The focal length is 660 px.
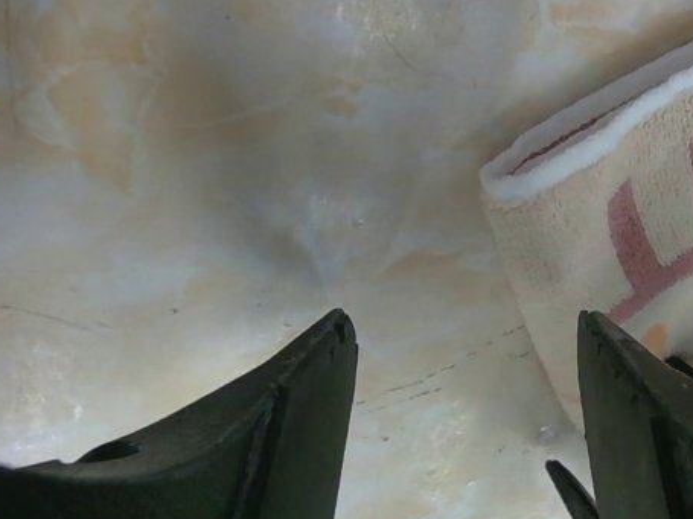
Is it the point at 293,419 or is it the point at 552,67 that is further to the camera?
the point at 552,67

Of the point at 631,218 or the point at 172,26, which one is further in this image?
the point at 631,218

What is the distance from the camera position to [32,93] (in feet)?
0.382

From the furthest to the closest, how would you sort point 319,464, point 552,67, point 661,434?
point 552,67, point 319,464, point 661,434

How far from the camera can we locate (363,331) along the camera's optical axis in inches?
6.63

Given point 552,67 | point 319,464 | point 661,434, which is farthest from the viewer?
point 552,67

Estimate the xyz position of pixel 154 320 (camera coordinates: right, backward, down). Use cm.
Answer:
(-4.0, -14.8, 1.3)

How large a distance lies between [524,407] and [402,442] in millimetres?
43

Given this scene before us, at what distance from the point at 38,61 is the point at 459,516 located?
0.633ft

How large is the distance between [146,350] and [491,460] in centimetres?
12.4

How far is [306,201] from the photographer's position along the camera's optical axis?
143 millimetres

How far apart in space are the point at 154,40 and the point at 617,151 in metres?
0.101

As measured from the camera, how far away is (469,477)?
0.222 meters

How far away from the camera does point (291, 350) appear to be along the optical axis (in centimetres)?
11.9

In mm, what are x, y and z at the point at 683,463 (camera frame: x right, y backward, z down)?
(40, -73, 24)

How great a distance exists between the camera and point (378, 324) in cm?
16.9

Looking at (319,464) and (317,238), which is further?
(317,238)

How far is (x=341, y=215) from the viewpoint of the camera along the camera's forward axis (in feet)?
0.484

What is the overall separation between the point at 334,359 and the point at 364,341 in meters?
0.046

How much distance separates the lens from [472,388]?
0.643 ft

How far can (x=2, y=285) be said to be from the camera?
0.439 ft

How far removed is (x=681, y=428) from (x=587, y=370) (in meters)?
0.054

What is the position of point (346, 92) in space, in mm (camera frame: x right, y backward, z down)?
(0, -132, -33)
